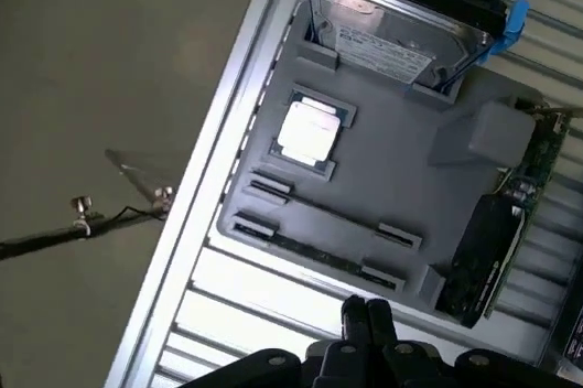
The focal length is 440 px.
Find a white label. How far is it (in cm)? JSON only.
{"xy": [360, 47], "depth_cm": 29.0}
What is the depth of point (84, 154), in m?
1.213
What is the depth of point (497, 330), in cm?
36.7
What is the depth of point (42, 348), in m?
1.237
